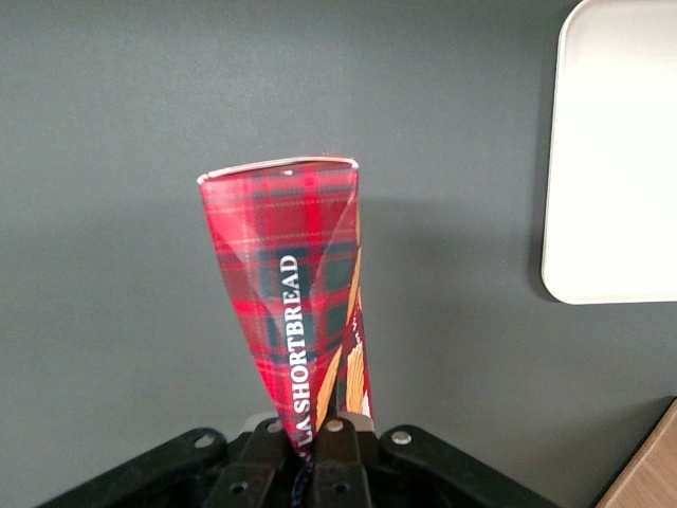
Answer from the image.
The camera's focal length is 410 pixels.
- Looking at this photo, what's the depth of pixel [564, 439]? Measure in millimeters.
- 432 millimeters
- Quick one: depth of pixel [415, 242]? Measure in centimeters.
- 38.3 centimeters
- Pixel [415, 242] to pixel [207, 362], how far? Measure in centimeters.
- 23.9 centimeters
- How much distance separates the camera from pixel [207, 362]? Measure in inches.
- 16.3 inches
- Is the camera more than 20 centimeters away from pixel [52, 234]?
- Yep
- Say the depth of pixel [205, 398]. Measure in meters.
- 0.424 meters
